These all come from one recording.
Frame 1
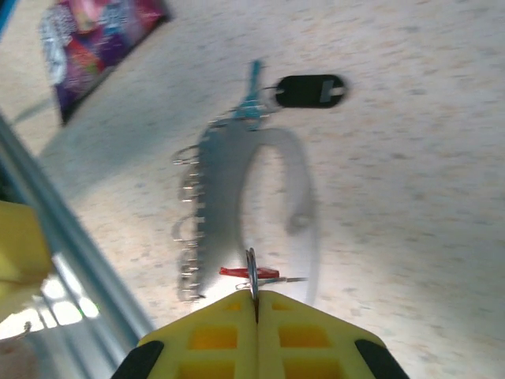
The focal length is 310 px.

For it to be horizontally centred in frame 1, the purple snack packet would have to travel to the right.
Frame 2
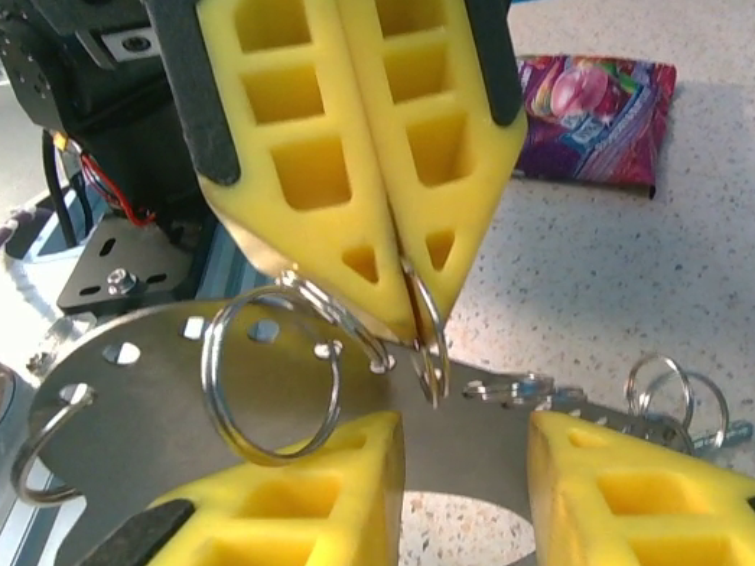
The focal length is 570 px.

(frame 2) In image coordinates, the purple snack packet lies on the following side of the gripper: right.
